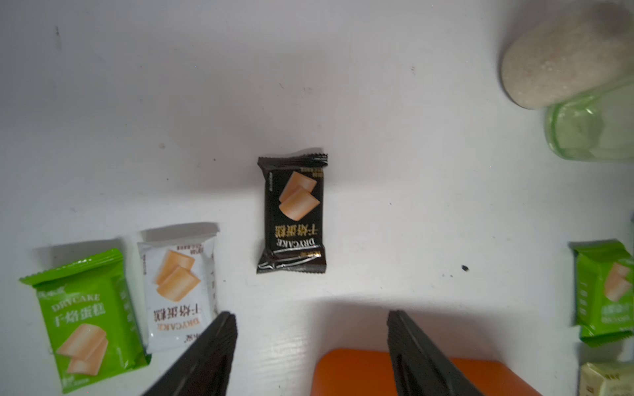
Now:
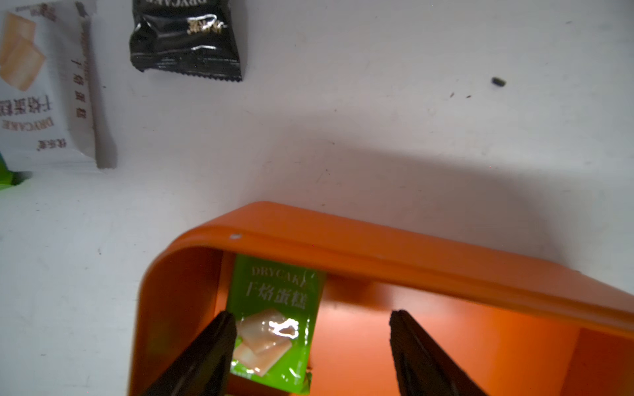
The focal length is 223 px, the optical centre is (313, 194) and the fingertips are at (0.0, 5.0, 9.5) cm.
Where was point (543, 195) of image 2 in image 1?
[489, 325]
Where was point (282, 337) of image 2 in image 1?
out of view
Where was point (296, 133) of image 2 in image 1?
[358, 302]
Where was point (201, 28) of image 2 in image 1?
[307, 255]
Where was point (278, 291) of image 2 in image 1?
out of view
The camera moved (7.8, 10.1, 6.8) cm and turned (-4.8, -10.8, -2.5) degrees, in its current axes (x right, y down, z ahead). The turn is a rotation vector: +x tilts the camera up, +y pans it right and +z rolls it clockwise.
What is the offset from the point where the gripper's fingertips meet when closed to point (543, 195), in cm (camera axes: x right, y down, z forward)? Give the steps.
In image 1: (489, 325)
Lens distortion: small, but non-square pixels can throw off triangulation
Depth by eye ≈ 10.6 cm
Right of the camera = (x - centre x) * depth / focal length = (543 - 313) * 10.6 / 223 = 10.9 cm
Down from the camera = (y - centre y) * depth / focal length = (195 - 194) * 10.6 / 223 = 0.0 cm
Offset = (right, down, depth) - fingertips = (10.9, 0.0, 10.6) - (0.0, 5.0, 9.5) = (10.9, -5.0, 1.1) cm
Would closing now pinch that exact spot? no
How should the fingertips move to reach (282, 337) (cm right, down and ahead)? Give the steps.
In image 1: out of view, so can't triangulate
Depth by eye ≈ 10.1 cm
Right of the camera ≈ -1.4 cm
Down from the camera ≈ 6.1 cm
Offset = (right, down, depth) - fingertips = (-1.4, 6.1, 10.1) - (0.0, 5.0, 9.5) = (-1.4, 1.1, 0.6) cm
Would closing now pinch that exact spot? maybe
